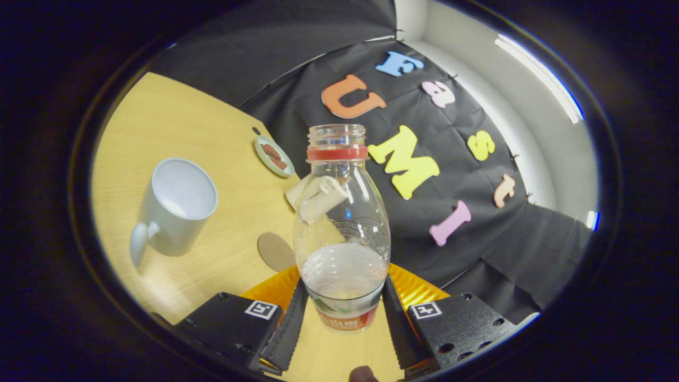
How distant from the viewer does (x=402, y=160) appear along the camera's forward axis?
32.28 inches

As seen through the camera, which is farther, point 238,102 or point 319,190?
point 238,102

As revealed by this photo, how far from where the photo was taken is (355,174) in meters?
0.090

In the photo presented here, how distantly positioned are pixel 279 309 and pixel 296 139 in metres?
0.878

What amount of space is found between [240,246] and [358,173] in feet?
0.925

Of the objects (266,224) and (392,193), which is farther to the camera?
(392,193)

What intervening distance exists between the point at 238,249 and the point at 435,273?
99.2 cm

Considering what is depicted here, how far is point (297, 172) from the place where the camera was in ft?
2.677

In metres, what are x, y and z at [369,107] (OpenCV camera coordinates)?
(0.140, -0.563, 0.823)

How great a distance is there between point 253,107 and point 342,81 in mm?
567

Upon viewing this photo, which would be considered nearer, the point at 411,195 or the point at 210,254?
the point at 210,254

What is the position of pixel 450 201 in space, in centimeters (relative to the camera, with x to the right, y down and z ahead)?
(57.5, 2.6, 81.8)

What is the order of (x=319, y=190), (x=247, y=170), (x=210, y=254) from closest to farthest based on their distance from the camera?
(x=319, y=190), (x=210, y=254), (x=247, y=170)

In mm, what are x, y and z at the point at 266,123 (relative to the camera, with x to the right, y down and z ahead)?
(-437, -476, 828)

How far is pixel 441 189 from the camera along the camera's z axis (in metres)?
0.822

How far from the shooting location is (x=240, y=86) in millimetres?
645

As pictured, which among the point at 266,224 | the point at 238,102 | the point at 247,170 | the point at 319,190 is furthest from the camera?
the point at 238,102

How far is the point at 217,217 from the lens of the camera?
0.260m

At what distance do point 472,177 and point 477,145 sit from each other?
27.2 cm

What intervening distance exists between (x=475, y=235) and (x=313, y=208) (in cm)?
111.9

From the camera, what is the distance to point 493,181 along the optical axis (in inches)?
32.77

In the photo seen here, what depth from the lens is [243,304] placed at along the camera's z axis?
0.200ft

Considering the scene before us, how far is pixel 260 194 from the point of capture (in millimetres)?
431
